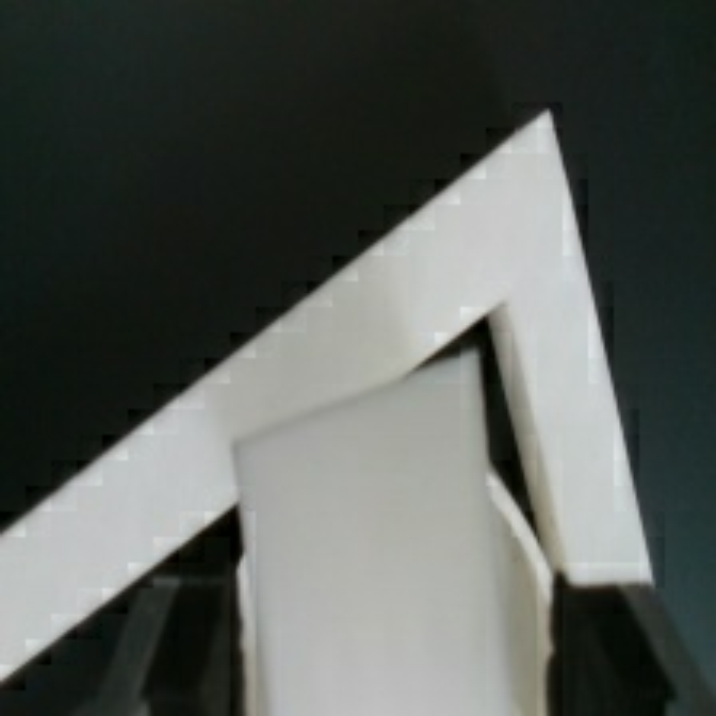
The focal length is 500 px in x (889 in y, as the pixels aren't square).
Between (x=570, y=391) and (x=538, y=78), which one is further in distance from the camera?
(x=538, y=78)

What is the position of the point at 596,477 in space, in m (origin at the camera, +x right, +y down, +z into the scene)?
(0.063, 0.019, 0.136)

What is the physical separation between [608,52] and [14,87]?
18.4cm

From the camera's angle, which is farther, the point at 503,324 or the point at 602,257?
the point at 602,257

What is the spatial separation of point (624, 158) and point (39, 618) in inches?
7.31

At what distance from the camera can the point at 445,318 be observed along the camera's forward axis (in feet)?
0.434

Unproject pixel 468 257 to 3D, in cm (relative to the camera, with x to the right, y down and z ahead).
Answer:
(2.7, -1.4, 13.1)

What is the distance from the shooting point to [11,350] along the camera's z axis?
6.37 inches

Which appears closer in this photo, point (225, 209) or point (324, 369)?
point (324, 369)

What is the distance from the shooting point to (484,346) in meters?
0.158

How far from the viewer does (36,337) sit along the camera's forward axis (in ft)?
0.531

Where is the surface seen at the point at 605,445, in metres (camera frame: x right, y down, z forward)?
(0.065, 0.014, 0.135)

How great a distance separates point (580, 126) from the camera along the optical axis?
157 mm

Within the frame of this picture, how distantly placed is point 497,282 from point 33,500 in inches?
5.94

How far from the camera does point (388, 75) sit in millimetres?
156

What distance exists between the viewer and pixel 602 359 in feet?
0.439

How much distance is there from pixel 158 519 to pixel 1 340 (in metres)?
0.072

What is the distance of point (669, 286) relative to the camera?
0.526 ft

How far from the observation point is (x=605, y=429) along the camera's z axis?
0.443 feet

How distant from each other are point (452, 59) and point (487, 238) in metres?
0.043

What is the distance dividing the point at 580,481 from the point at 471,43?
0.261ft
